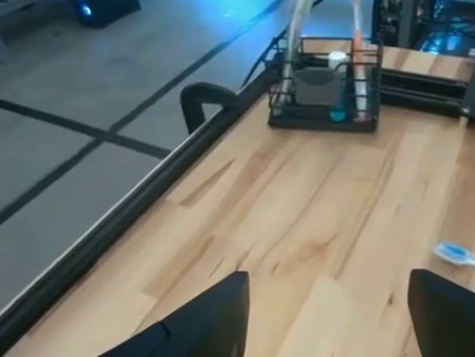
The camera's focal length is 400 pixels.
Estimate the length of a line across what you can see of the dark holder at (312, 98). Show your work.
Physical size ≈ 12.9 cm
Edges: (320, 130), (324, 39)
Size in the image = √((324 − 320)² + (130 − 39)²) = 91 px
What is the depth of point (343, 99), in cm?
52.7
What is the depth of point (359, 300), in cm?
37.6
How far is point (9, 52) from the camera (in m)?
2.860
